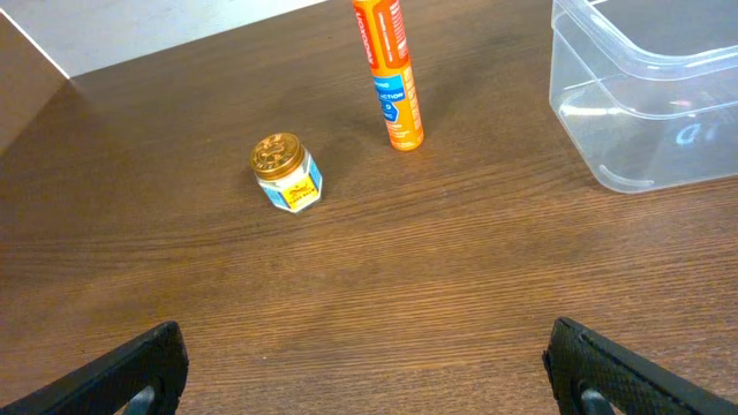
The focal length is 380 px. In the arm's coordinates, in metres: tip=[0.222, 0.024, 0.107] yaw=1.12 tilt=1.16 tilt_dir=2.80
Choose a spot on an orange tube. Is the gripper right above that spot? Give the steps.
Orange tube: at (386, 75)
Going straight down, the gripper lands: below the picture
Error right in the picture ≈ 0.000 m
Error up in the picture ≈ 0.197 m
Picture right, in the arm's axes = (cos(yaw), sin(yaw)) = (cos(1.12), sin(1.12)) = (0.436, 0.900)
Picture up, in the arm's axes = (-sin(yaw), cos(yaw)) = (-0.900, 0.436)
Move = error right · picture right + error up · picture up = 0.000 · (0.436, 0.900) + 0.197 · (-0.900, 0.436) = (-0.177, 0.086) m
Target = tip + move = (0.222, 0.024) + (-0.177, 0.086) = (0.045, 0.110) m
Distance to move = √((-0.177)² + 0.086²) = 0.197 m
Lined up (within 0.02 m)? 0.197 ≥ 0.02, so no
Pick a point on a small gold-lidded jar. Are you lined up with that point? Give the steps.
Small gold-lidded jar: at (284, 173)
Going straight down, the gripper lands: below the picture
Error right in the picture ≈ -0.081 m
Error up in the picture ≈ 0.151 m
Picture right, in the arm's axes = (cos(yaw), sin(yaw)) = (cos(1.12), sin(1.12)) = (0.436, 0.900)
Picture up, in the arm's axes = (-sin(yaw), cos(yaw)) = (-0.900, 0.436)
Move = error right · picture right + error up · picture up = -0.081 · (0.436, 0.900) + 0.151 · (-0.900, 0.436) = (-0.171, -0.007) m
Target = tip + move = (0.222, 0.024) + (-0.171, -0.007) = (0.051, 0.017) m
Distance to move = √((-0.171)² + (-0.007)²) = 0.171 m
Lined up (within 0.02 m)? 0.171 ≥ 0.02, so no
